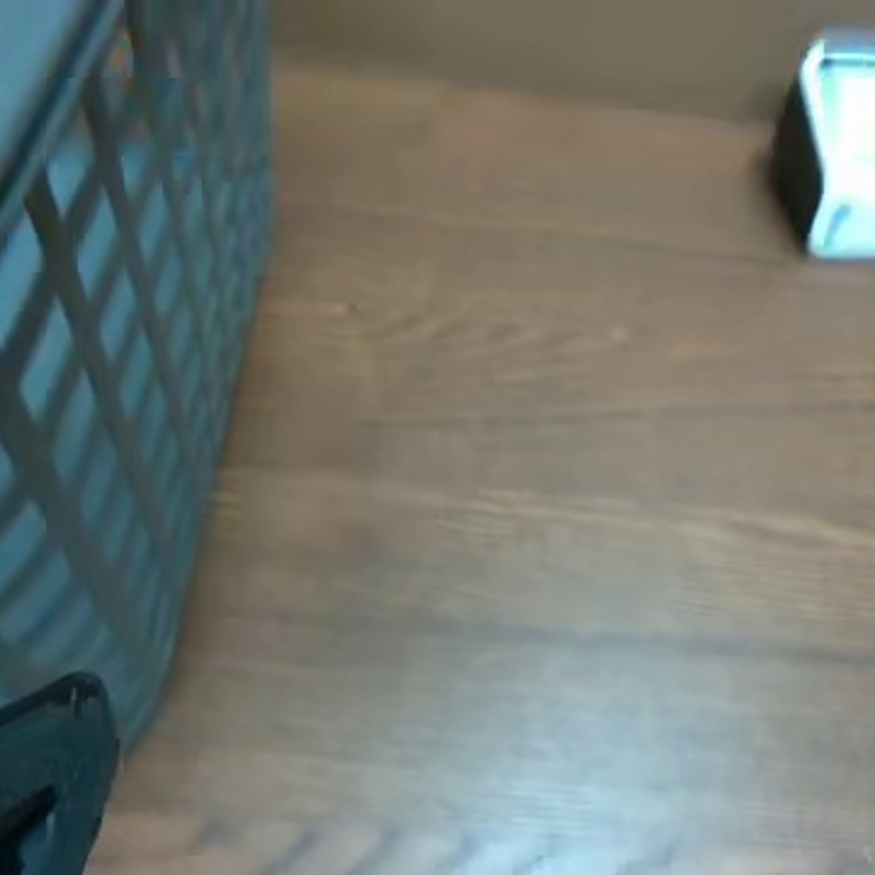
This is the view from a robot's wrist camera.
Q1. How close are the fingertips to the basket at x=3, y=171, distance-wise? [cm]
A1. 10.5 centimeters.

